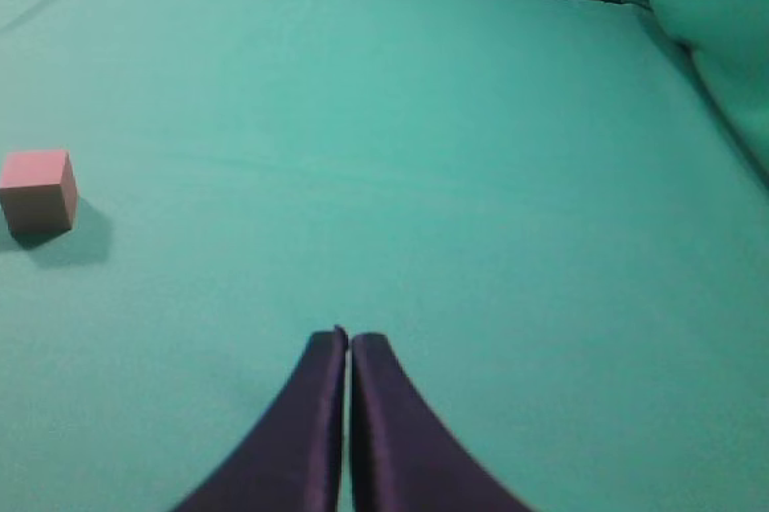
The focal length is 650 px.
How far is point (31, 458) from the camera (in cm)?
23.9
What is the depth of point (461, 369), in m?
0.280
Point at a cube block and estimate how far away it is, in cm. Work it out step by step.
Pixel: (37, 191)
Edge pixels: (35, 150), (39, 232)
Apparent size = √((39 - 35)² + (232 - 150)²) = 82 px
Actual size ≈ 4.3 cm
Distance = focal length × actual size / apparent size = 650 × 4.3 / 82 = 34.1 cm
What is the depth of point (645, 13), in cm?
62.5
